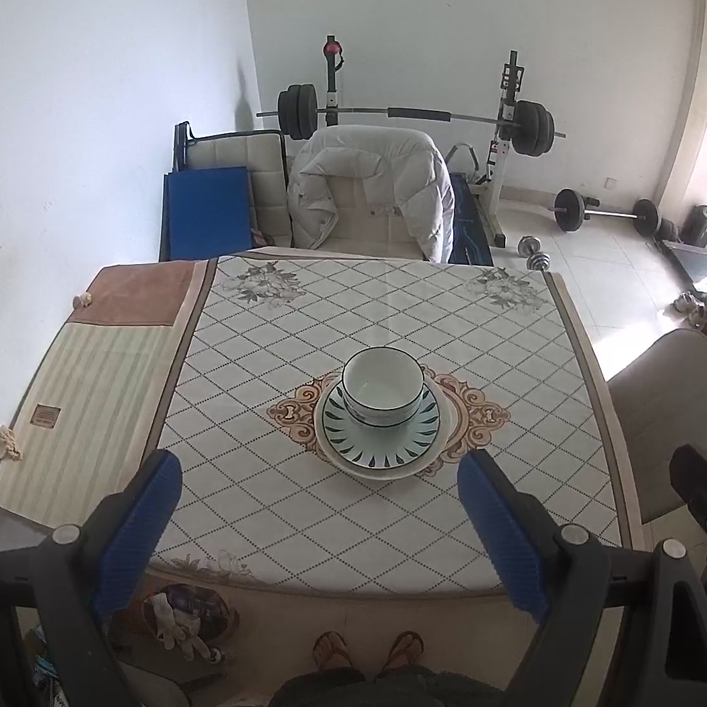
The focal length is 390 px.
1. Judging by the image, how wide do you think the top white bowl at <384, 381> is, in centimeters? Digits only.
11.1
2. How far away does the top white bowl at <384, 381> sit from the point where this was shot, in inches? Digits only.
21.9
